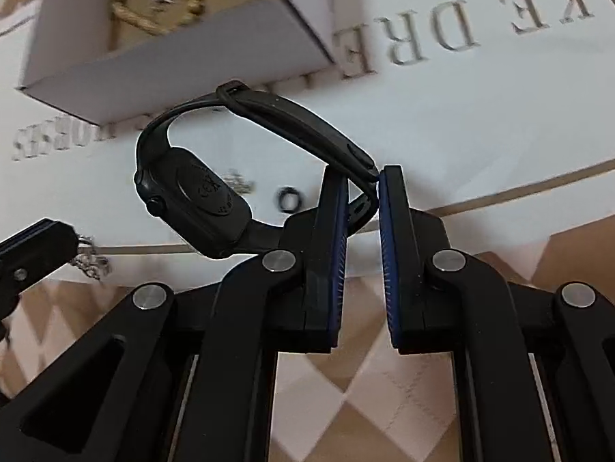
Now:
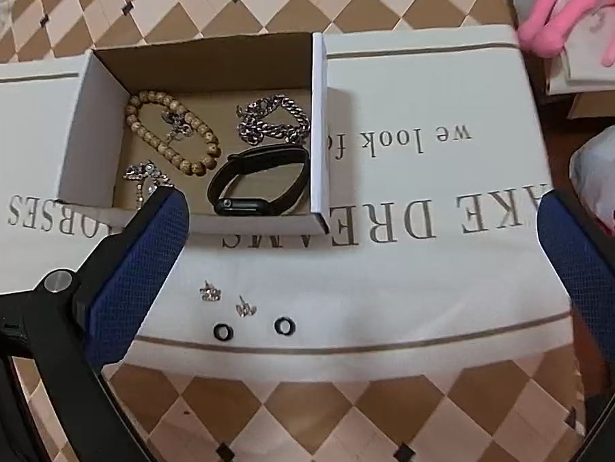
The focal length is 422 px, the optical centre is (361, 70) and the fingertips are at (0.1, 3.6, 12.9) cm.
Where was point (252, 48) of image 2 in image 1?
out of view
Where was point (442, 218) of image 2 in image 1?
[483, 20]
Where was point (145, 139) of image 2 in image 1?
[127, 20]
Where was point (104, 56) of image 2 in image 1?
out of view
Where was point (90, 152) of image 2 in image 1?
[63, 37]
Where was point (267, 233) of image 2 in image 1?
[261, 80]
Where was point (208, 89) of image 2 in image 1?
out of view
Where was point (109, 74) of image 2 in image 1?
out of view
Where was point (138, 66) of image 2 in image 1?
out of view
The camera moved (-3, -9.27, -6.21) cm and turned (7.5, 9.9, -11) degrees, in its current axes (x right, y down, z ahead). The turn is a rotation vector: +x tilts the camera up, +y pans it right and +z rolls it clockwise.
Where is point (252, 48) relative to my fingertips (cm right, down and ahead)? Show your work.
In image 1: out of view, so can't triangulate
Estimated depth ≈ 28.4 cm
Right of the camera ≈ -7.5 cm
Down from the camera ≈ -1.5 cm
From the fingertips = (right, down, depth) − fingertips = (-7.5, -1.5, 28.4) − (0.1, 3.6, 12.9) = (-7.6, -5.1, 15.5) cm
If I closed now, would that point be between the fingertips? no
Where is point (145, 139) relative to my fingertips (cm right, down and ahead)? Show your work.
In image 1: (127, 20)
Lens distortion: too large to triangulate
Estimated depth ≈ 30.2 cm
Right of the camera ≈ -17.2 cm
Down from the camera ≈ 5.5 cm
From the fingertips = (right, down, depth) − fingertips = (-17.2, 5.5, 30.2) − (0.1, 3.6, 12.9) = (-17.3, 1.9, 17.3) cm
If I closed now, would that point be between the fingertips? no
